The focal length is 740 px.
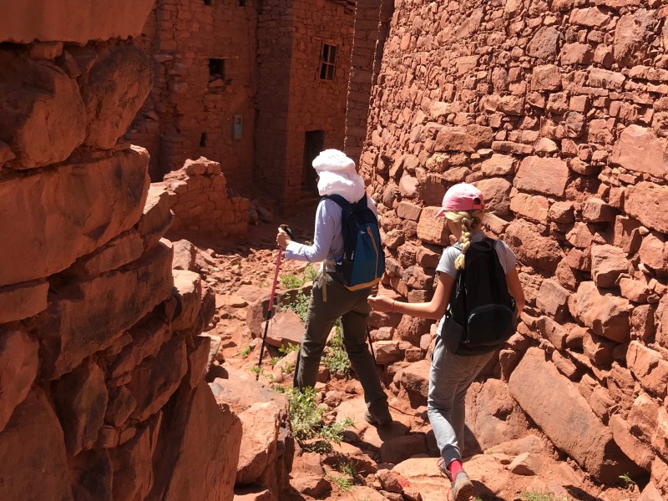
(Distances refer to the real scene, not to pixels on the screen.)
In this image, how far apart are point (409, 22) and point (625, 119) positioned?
10.9 feet

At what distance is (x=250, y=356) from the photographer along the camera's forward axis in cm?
658

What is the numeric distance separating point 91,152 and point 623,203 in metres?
3.21

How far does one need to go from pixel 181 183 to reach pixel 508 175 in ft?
21.0

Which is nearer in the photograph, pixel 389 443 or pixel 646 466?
pixel 646 466

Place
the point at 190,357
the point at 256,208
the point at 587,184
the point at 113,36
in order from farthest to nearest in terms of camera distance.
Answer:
the point at 256,208
the point at 587,184
the point at 190,357
the point at 113,36

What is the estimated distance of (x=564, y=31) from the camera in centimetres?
477

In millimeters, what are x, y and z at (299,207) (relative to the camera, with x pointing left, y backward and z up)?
(711, -15203, 882)

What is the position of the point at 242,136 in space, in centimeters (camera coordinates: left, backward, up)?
(181, -1471, 226)

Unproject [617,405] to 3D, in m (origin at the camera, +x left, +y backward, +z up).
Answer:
(-1.59, -4.15, -0.87)

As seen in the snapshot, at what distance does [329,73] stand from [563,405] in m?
12.0

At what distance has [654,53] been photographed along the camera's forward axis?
4.04 m

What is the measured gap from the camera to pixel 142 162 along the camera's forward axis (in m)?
2.34

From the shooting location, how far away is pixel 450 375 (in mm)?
3932

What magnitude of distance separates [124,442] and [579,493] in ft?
9.35

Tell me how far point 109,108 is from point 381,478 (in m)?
2.93

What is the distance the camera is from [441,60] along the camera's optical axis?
6.19 meters

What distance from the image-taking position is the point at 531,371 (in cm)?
482

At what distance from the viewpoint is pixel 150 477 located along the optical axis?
2406mm

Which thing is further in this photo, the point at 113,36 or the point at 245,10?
the point at 245,10

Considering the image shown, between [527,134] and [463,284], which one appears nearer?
[463,284]

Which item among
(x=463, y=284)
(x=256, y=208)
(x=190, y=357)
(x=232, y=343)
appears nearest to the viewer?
(x=190, y=357)

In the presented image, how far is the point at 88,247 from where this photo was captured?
2025 millimetres
